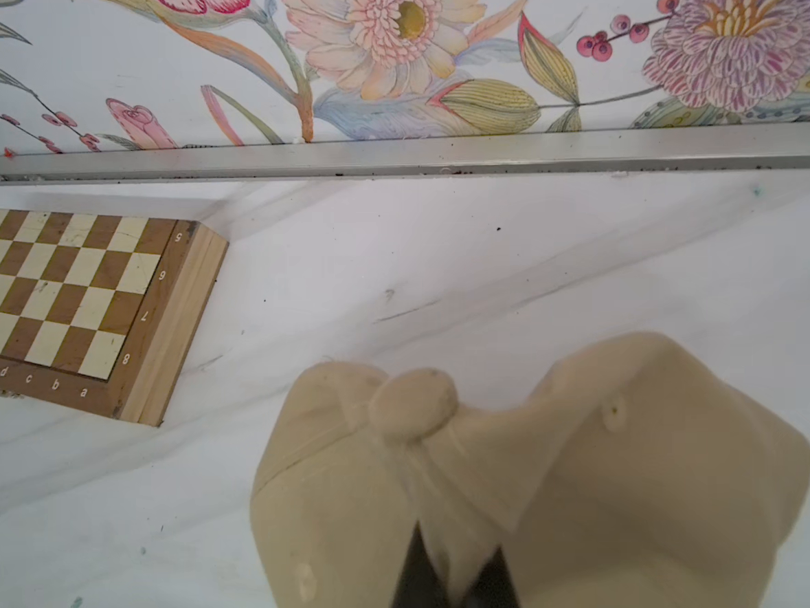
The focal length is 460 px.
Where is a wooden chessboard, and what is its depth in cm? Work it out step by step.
Location: (60, 307)
Edges: (34, 396), (78, 214)
Span in pixels = sqrt((78 - 34)^2 + (396 - 214)^2) = 187 px
Real span ≈ 11.8 cm
Distance = focal length * real span / span in pixels = 460 * 11.8 / 187 = 29.0 cm
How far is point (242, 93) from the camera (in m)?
0.331
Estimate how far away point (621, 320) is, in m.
0.230
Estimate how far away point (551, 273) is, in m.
0.250
